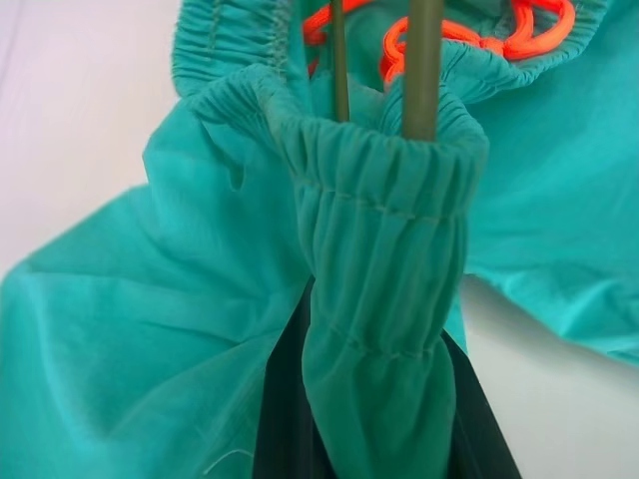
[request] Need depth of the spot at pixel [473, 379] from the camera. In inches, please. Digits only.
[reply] 2.5
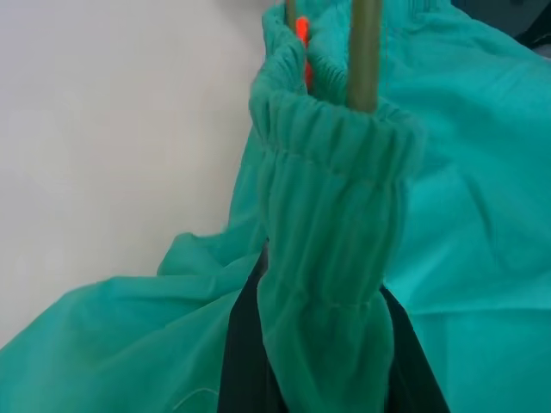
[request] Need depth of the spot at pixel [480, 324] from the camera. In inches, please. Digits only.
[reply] 4.5
